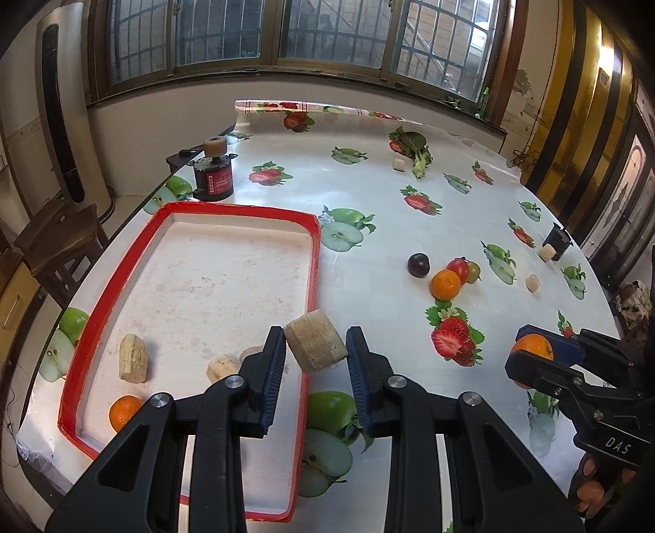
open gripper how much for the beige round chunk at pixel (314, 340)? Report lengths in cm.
It's about 2.4 centimetres across.

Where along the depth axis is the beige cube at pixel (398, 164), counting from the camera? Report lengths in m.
Depth: 0.475 metres.

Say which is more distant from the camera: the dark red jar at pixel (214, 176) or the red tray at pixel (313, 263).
The dark red jar is farther.

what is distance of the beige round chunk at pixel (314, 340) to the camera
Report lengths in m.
It's 0.111 metres away.

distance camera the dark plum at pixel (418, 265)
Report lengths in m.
It's about 0.273 metres away.

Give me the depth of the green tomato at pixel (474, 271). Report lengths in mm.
It's about 275 millimetres away.

